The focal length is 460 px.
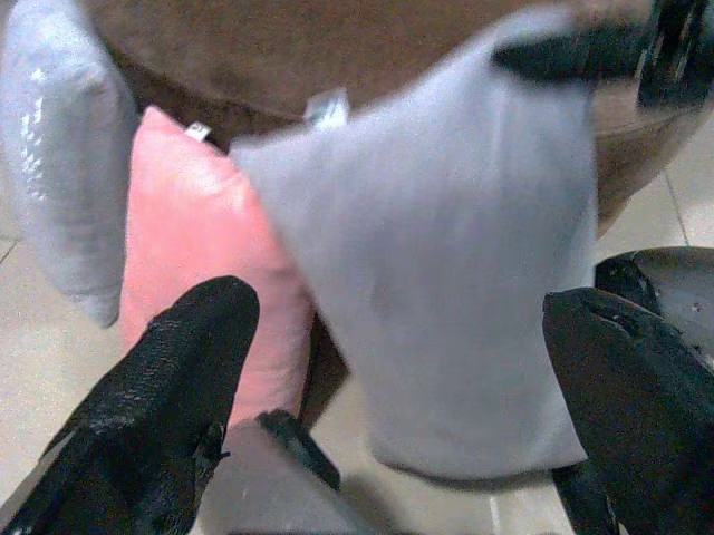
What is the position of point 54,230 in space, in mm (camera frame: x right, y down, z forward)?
(-374, -47, 552)

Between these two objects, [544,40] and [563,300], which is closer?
[563,300]

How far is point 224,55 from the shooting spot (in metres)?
0.39

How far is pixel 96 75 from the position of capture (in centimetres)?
45.7

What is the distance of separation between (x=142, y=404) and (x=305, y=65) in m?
0.36

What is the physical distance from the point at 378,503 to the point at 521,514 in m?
0.17

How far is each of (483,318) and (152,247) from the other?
312mm

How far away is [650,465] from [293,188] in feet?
0.96

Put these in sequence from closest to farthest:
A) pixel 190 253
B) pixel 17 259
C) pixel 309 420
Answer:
pixel 190 253 < pixel 309 420 < pixel 17 259

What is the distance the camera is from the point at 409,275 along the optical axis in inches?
13.39

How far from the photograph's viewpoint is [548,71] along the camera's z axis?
260 millimetres

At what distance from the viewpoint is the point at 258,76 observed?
0.39 m

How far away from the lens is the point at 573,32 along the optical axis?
0.24m

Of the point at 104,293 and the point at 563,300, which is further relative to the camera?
the point at 104,293

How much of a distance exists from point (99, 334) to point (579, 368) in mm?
726

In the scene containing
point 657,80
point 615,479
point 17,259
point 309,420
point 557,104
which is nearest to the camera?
point 615,479

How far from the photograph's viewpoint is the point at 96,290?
0.64m

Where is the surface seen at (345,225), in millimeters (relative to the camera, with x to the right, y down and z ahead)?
(-12, -31, 332)

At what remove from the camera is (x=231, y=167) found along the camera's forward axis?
0.41 m

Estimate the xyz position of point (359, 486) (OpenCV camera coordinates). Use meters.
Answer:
(-0.003, 0.272, 0.569)

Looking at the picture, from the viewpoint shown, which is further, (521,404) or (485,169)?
(521,404)

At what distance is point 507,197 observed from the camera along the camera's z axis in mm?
297

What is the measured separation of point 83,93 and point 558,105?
44.4cm
